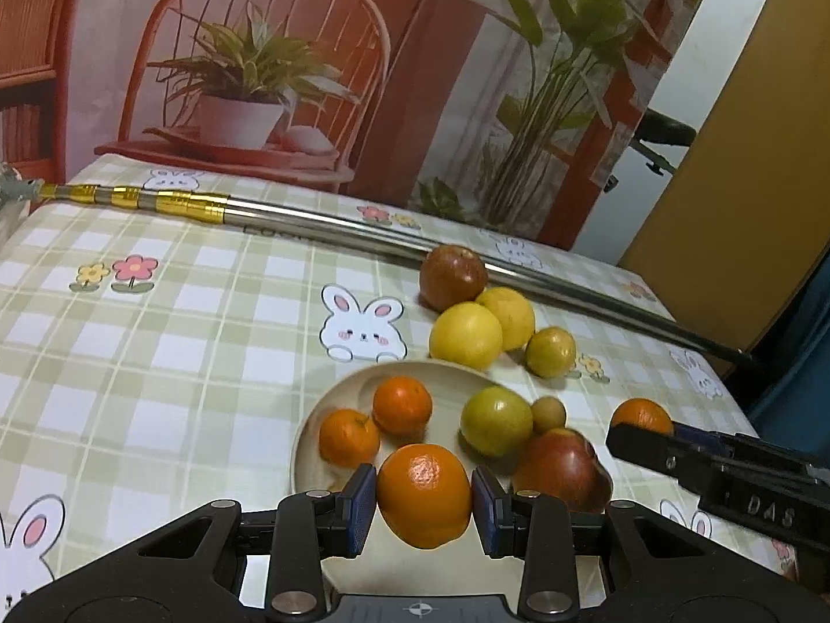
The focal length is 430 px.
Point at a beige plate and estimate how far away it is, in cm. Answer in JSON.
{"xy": [337, 387], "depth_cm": 25.7}
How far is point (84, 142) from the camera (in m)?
0.476
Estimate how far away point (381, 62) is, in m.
0.545
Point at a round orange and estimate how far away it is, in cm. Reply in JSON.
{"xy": [424, 494], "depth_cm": 13.5}
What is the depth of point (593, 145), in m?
0.715
